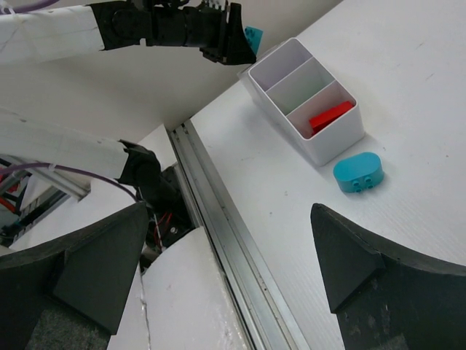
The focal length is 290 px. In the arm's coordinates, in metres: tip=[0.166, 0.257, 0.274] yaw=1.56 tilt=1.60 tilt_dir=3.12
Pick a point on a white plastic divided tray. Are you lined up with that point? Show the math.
White plastic divided tray: pixel (288, 83)
Going straight down, the gripper lands at: (346, 325)
Error right in the image ~ 0.014 m, after correcting for the viewing angle (in raw pixels, the point is left of the landing spot)
Error up in the image ~ 0.320 m
Image right, in the arm's axes = (cos(yaw), sin(yaw)) = (cos(1.56), sin(1.56)) = (0.011, 1.000)
Image up, in the arm's axes = (-sin(yaw), cos(yaw)) = (-1.000, 0.011)
Move = error right * image right + error up * image up = 0.014 * (0.011, 1.000) + 0.320 * (-1.000, 0.011) = (-0.320, 0.018) m
Goal = tip + move = (0.166, 0.257) + (-0.320, 0.018) = (-0.154, 0.275) m
Length of the move = sqrt((-0.320)**2 + 0.018**2) = 0.321 m
Lined up (within 0.02 m)? 0.321 >= 0.02, so no
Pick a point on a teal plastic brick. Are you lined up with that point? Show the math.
Teal plastic brick: pixel (358, 173)
Going straight down, the gripper lands at: (346, 325)
Error right in the image ~ 0.065 m
Error up in the image ~ 0.170 m
Image right, in the arm's axes = (cos(yaw), sin(yaw)) = (cos(1.56), sin(1.56)) = (0.011, 1.000)
Image up, in the arm's axes = (-sin(yaw), cos(yaw)) = (-1.000, 0.011)
Move = error right * image right + error up * image up = 0.065 * (0.011, 1.000) + 0.170 * (-1.000, 0.011) = (-0.169, 0.067) m
Goal = tip + move = (0.166, 0.257) + (-0.169, 0.067) = (-0.003, 0.324) m
Length of the move = sqrt((-0.169)**2 + 0.067**2) = 0.182 m
Lined up (within 0.02 m)? 0.182 >= 0.02, so no
